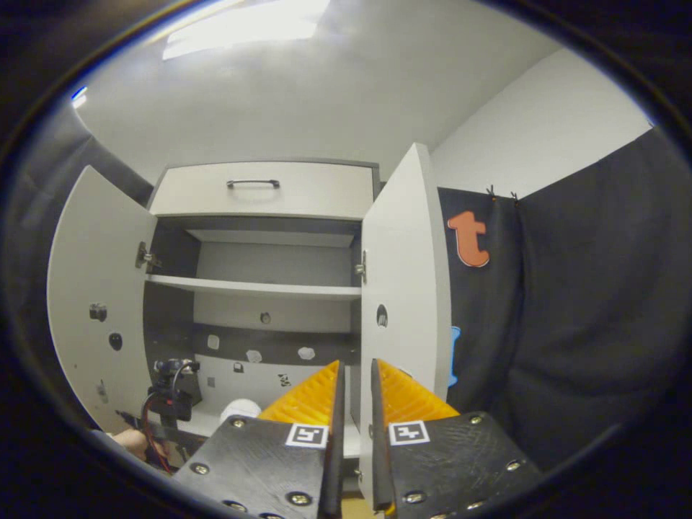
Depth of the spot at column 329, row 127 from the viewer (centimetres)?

Close to 154.9 cm.

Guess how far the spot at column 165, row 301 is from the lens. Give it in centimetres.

Estimated at 43.8 cm.

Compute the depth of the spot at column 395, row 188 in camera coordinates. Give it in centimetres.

That's 26.5 cm.

